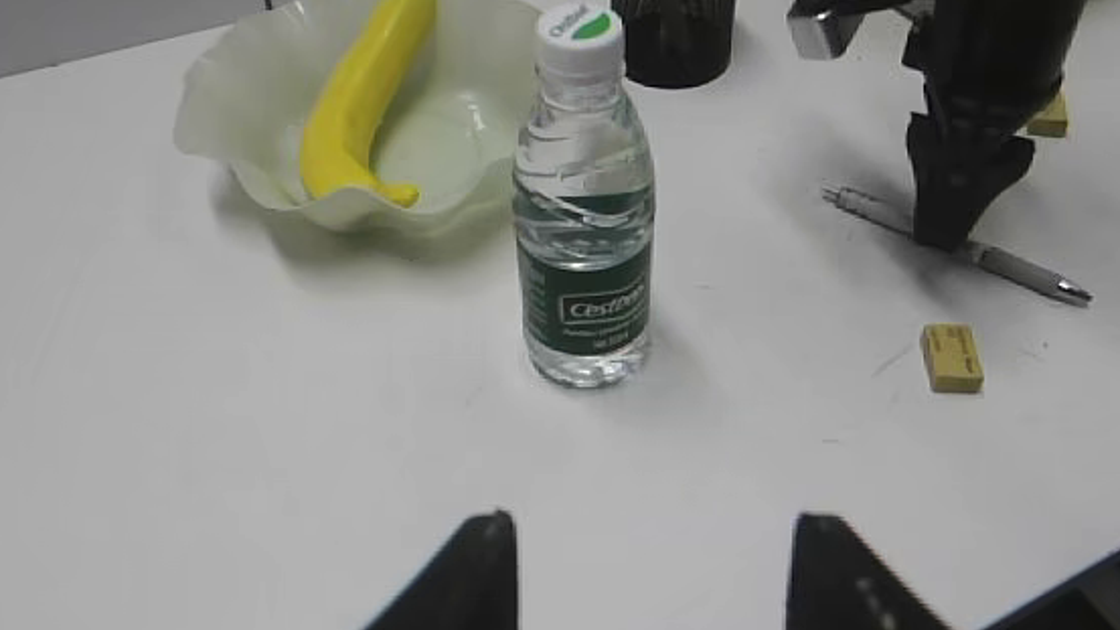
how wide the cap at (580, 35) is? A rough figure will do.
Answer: 30mm
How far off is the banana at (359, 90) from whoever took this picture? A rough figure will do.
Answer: 557mm
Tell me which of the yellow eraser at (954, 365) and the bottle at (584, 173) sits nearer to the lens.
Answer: the bottle
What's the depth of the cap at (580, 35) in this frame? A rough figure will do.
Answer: 348mm
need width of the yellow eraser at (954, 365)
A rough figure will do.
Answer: 24mm
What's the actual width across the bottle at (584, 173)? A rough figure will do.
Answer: 54mm
